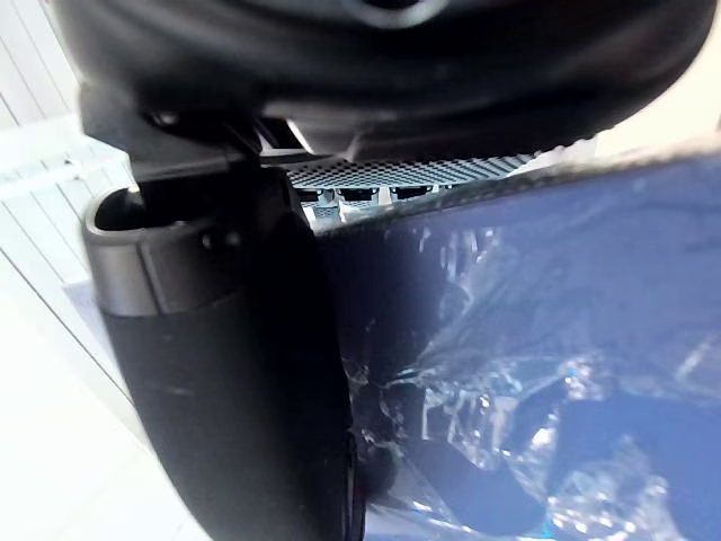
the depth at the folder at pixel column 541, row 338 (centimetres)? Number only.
7.6

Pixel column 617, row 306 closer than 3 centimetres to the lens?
no

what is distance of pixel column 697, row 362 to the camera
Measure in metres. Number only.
0.075

